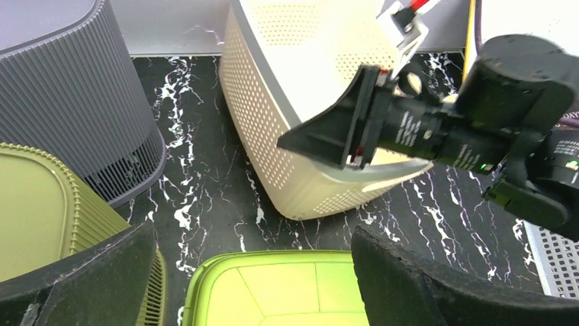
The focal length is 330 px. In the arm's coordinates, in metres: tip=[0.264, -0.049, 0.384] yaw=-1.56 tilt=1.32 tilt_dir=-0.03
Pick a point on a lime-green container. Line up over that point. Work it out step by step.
Lime-green container: pixel (275, 314)
Going straight down, the gripper lands at: (221, 301)
Error right in the picture: about 0.069 m
Error up in the picture: about -0.015 m
Picture right, in the arm's axes = (cos(yaw), sin(yaw)) = (cos(-1.56), sin(-1.56)) = (0.011, -1.000)
Picture up, in the arm's axes = (-sin(yaw), cos(yaw)) = (1.000, 0.011)
Move = error right * picture right + error up * picture up = 0.069 * (0.011, -1.000) + (-0.015) * (1.000, 0.011) = (-0.014, -0.069) m
New position = tip + move = (0.264, -0.049) + (-0.014, -0.069) = (0.250, -0.118) m
Distance to move = sqrt((-0.014)^2 + (-0.069)^2) = 0.070 m
Lined up already (within 0.02 m)? 0.070 >= 0.02, so no
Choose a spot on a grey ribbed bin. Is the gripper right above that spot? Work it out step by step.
Grey ribbed bin: pixel (40, 89)
Going straight down, the gripper lands at: (221, 301)
Error right in the picture: about -0.182 m
Error up in the picture: about 0.161 m
Picture right, in the arm's axes = (cos(yaw), sin(yaw)) = (cos(-1.56), sin(-1.56)) = (0.011, -1.000)
Picture up, in the arm's axes = (-sin(yaw), cos(yaw)) = (1.000, 0.011)
Move = error right * picture right + error up * picture up = -0.182 * (0.011, -1.000) + 0.161 * (1.000, 0.011) = (0.159, 0.184) m
New position = tip + move = (0.264, -0.049) + (0.159, 0.184) = (0.423, 0.135) m
Distance to move = sqrt(0.159^2 + 0.184^2) = 0.243 m
Lined up (within 0.02 m)? 0.243 >= 0.02, so no
